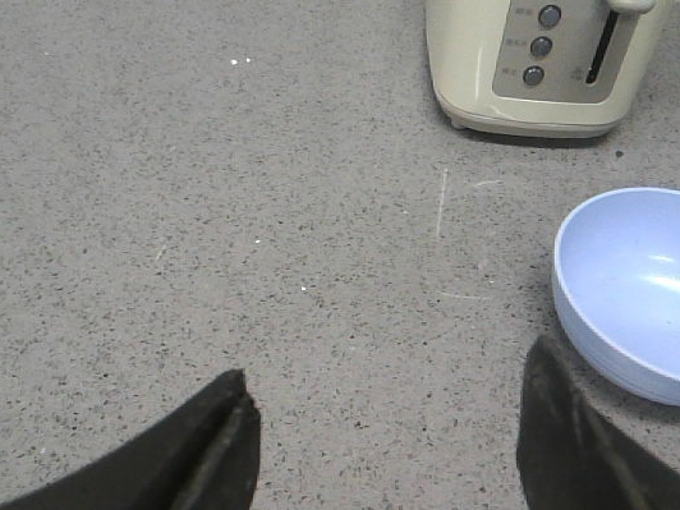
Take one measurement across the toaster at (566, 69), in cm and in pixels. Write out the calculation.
Actual size: about 15.1 cm
Edge pixels: (431, 69), (646, 69)
Size in the image = 646 - 431 = 215 px
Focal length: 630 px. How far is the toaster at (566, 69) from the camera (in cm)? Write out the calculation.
Depth = focal length * actual size / size in the image = 630 * 15.1 / 215 = 44.2 cm
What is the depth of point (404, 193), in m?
0.431
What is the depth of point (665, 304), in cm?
37.2
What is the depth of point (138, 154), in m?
0.436
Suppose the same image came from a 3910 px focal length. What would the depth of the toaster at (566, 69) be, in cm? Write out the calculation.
Depth = focal length * actual size / size in the image = 3910 * 15.1 / 215 = 274.6 cm
